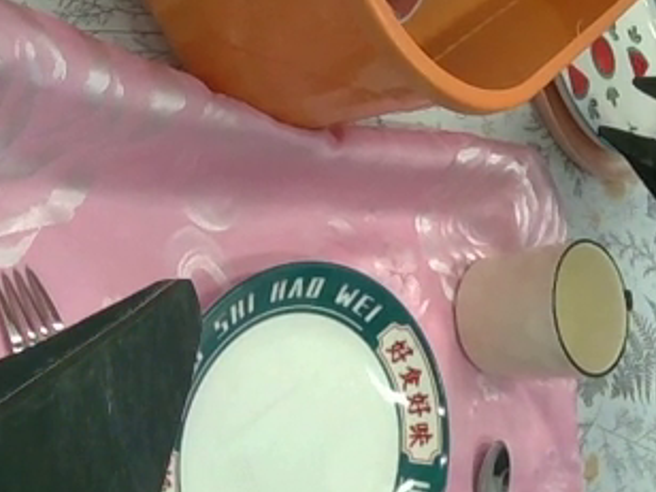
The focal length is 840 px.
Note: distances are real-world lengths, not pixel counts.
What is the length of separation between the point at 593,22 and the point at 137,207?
243mm

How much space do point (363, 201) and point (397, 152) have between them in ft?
0.126

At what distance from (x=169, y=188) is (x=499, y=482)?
0.977 feet

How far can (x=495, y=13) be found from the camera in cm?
54.4

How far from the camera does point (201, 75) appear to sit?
1.360 feet

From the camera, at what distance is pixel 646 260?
2.438 feet

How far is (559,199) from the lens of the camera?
2.044 feet

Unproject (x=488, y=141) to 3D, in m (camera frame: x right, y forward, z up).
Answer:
(0.107, 0.547, 0.069)

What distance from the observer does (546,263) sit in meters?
0.511

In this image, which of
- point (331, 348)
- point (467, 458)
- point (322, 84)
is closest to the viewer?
point (322, 84)

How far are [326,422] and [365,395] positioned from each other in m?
0.031

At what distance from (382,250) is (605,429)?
0.286m

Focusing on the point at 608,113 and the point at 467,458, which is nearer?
the point at 467,458

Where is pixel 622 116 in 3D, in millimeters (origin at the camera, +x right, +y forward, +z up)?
(261, 710, 115)

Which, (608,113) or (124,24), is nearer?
(124,24)

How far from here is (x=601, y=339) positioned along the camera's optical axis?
526 millimetres

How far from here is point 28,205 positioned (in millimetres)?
385

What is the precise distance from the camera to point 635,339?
0.716 meters

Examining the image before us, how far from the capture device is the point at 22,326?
37.5 cm

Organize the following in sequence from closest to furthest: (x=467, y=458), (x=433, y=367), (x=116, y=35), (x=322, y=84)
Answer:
(x=322, y=84), (x=116, y=35), (x=433, y=367), (x=467, y=458)

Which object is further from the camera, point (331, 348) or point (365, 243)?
point (365, 243)

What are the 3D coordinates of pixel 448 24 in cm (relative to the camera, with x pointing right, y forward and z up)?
(8.1, 55.3, 15.0)

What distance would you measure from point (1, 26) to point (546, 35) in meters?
0.255
